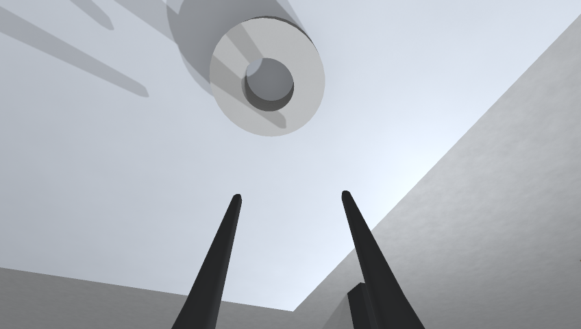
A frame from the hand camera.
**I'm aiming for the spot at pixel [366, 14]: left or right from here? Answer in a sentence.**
Horizontally, the spot at pixel [366, 14] is offset from the gripper to the right.

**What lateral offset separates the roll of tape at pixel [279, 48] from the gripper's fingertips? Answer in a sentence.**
In the left-right direction, the roll of tape is displaced from the claw by 6 millimeters to the left.

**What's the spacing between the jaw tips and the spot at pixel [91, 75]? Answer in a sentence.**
The Euclidean distance from the gripper fingertips to the spot at pixel [91, 75] is 157 millimeters.

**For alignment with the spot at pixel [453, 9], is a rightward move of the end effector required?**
yep

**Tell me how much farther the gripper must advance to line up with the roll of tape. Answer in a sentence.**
Only counting the approach direction, the roll of tape is forward of the fingertip plane by 38 millimeters.

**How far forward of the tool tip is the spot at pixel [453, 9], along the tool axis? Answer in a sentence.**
Moving straight along its axis, the tool tip reaches the level of the spot at pixel [453, 9] after 54 millimeters.

